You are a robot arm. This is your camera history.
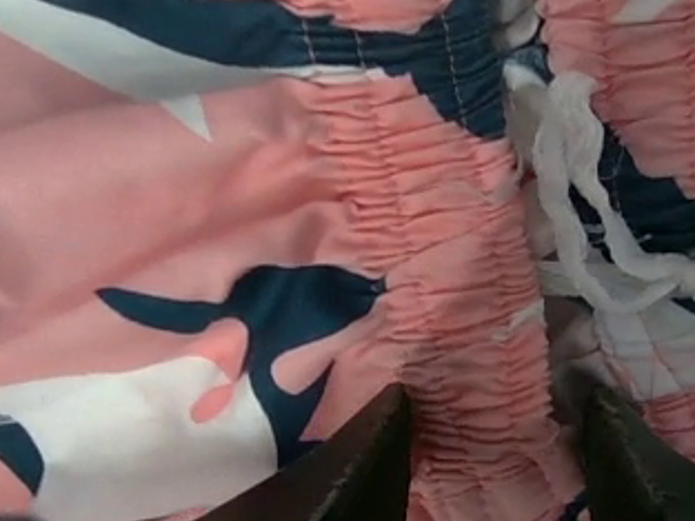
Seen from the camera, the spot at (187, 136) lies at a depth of 0.137 m.
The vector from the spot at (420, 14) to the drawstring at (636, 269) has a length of 0.050 m.
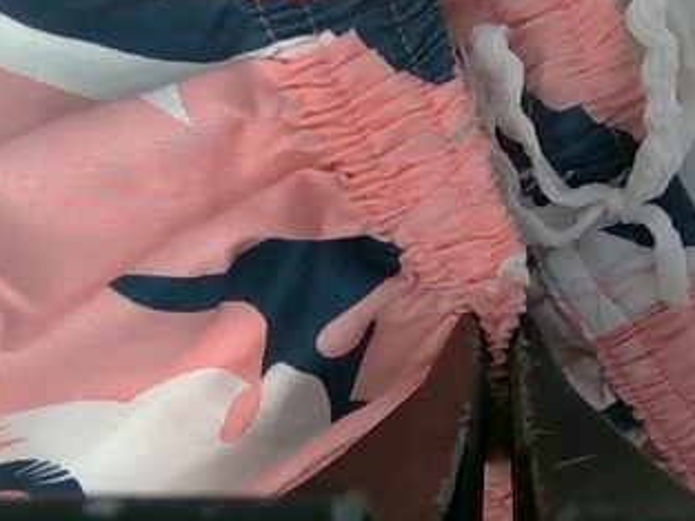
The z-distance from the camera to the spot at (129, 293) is 0.129 m.
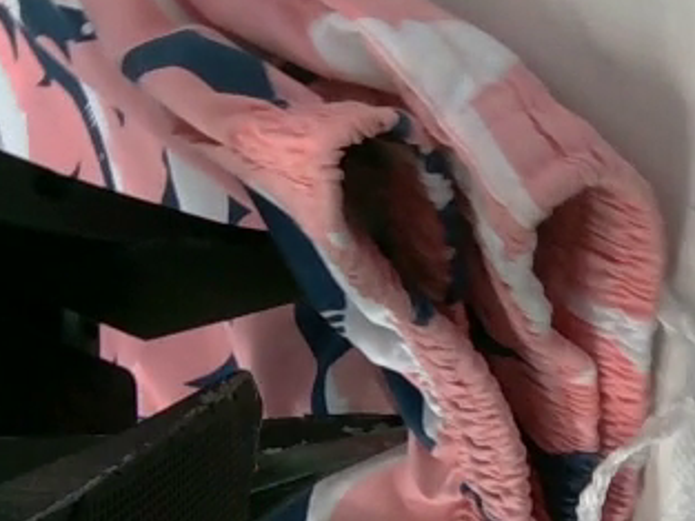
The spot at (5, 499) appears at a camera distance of 0.096 m.
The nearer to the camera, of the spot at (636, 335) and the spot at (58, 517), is the spot at (58, 517).
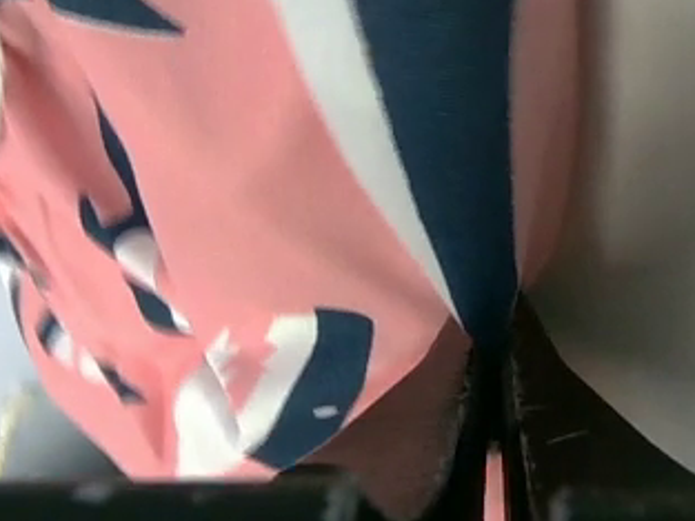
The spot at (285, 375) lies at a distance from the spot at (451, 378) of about 0.066 m.
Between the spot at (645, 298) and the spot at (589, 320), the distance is 0.015 m.
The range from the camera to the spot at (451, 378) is 0.122 m.
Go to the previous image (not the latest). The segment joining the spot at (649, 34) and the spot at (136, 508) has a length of 0.112 m.
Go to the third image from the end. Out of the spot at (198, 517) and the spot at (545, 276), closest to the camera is the spot at (198, 517).
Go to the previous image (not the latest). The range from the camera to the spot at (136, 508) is 0.102 m.
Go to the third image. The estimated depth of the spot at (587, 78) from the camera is 0.162 m.
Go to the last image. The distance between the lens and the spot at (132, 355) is 0.253 m.
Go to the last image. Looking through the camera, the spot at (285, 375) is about 0.181 m away.
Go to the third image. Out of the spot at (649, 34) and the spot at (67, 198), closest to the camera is the spot at (649, 34).
